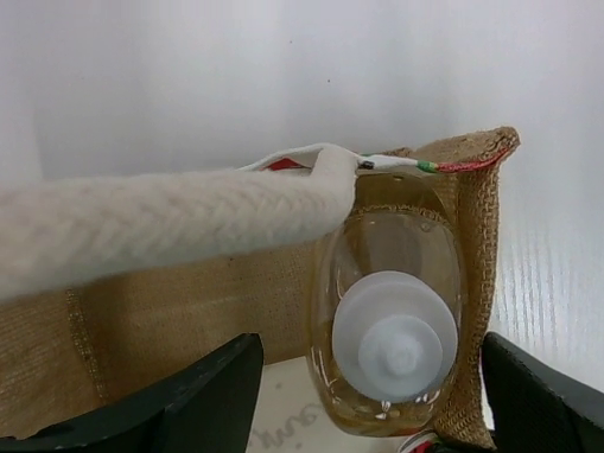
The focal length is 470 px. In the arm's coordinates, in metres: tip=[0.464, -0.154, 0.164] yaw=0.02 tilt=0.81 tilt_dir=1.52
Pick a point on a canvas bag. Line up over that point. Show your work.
Canvas bag: at (95, 311)
Spot straight below the gripper: (367, 344)
Gap right in the picture ≈ -0.151 m
Gap up in the picture ≈ -0.002 m
Picture right, in the arm's axes = (cos(yaw), sin(yaw)) = (cos(0.02), sin(0.02)) = (1.000, 0.020)
Picture up, in the arm's axes = (-sin(yaw), cos(yaw)) = (-0.020, 1.000)
Move = gap right · picture right + gap up · picture up = -0.151 · (1.000, 0.020) + (-0.002) · (-0.020, 1.000) = (-0.151, -0.005) m
Target = tip + move = (0.464, -0.154) + (-0.151, -0.005) = (0.313, -0.159) m
Length of the move = √((-0.151)² + (-0.005)²) = 0.151 m
Already lined up (within 0.02 m)? 0.151 ≥ 0.02, so no
